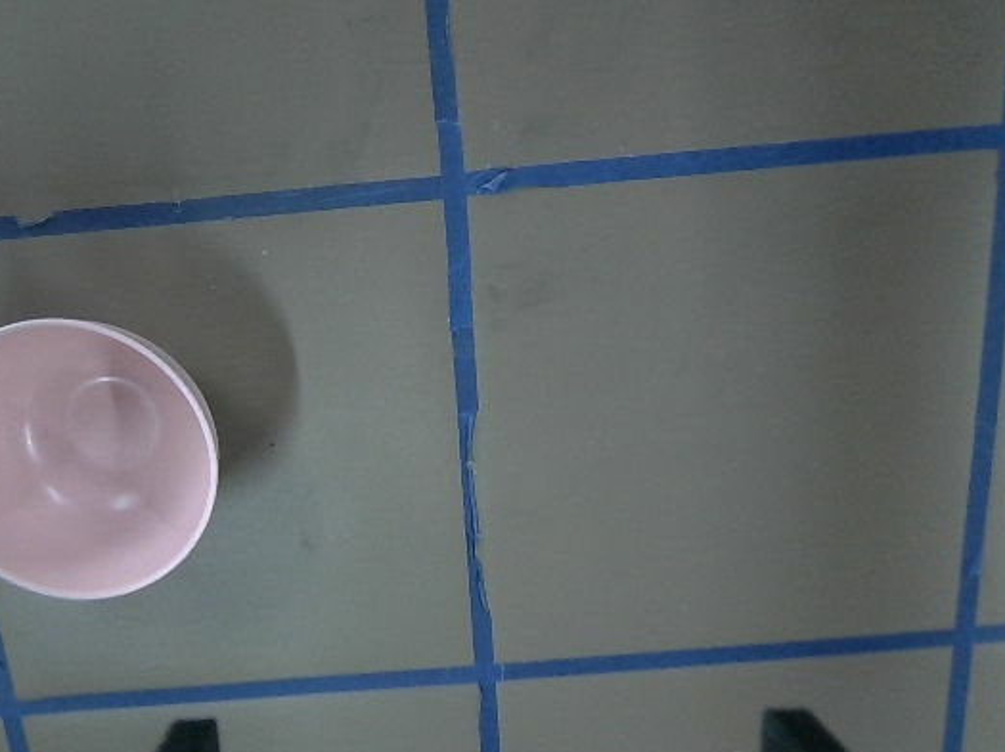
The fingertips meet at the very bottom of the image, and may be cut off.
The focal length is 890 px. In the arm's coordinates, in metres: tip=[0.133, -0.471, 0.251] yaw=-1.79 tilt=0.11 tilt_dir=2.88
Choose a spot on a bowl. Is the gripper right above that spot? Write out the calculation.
Bowl: at (67, 450)
Spot straight below the gripper: (451, 426)
Gap right in the image ≈ -0.180 m
Gap up in the image ≈ -0.008 m
Image right, in the arm's axes = (cos(yaw), sin(yaw)) = (cos(-1.79), sin(-1.79)) = (-0.217, -0.976)
Image up, in the arm's axes = (-sin(yaw), cos(yaw)) = (0.976, -0.217)
Move = gap right * image right + gap up * image up = -0.180 * (-0.217, -0.976) + (-0.008) * (0.976, -0.217) = (0.031, 0.177) m
Goal = tip + move = (0.133, -0.471) + (0.031, 0.177) = (0.164, -0.294) m
Distance to move = sqrt(0.031^2 + 0.177^2) = 0.180 m
Lined up (within 0.02 m)? 0.180 >= 0.02, so no
